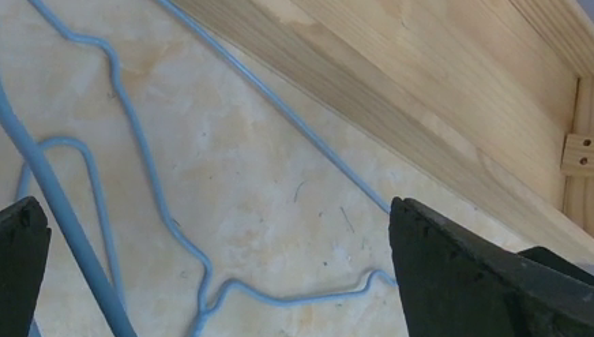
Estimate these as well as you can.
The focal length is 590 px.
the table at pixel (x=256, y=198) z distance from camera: 15 inches.
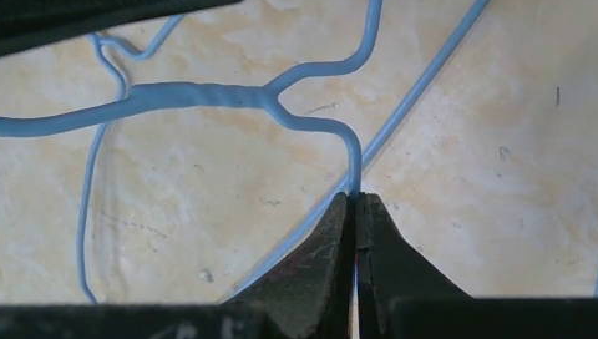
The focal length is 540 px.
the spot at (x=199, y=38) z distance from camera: 11 inches.
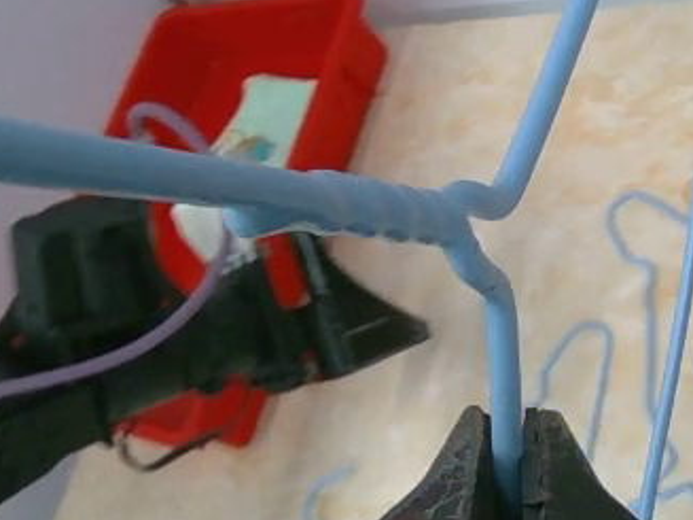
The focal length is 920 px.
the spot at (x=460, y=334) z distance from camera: 28 inches.
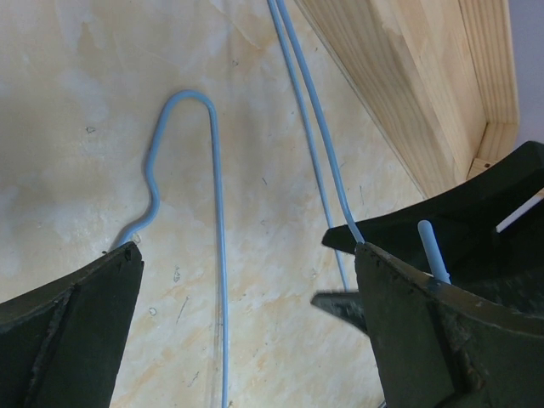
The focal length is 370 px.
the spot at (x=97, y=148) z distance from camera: 7 inches.
